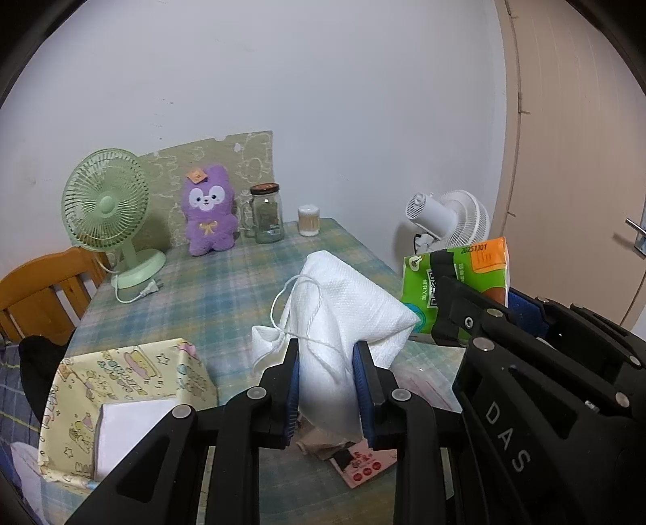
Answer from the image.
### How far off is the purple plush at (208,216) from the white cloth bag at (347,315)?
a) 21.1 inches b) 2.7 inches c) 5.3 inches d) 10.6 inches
a) 21.1 inches

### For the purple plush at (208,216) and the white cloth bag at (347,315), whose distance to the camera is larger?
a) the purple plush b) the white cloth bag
a) the purple plush

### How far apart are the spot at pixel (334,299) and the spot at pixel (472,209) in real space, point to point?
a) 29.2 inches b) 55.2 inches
a) 29.2 inches

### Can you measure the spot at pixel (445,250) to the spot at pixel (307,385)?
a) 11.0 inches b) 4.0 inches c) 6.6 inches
b) 4.0 inches

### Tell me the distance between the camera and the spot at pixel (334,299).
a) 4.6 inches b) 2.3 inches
a) 4.6 inches

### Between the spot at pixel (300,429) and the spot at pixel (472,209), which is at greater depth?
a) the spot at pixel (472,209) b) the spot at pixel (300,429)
a) the spot at pixel (472,209)

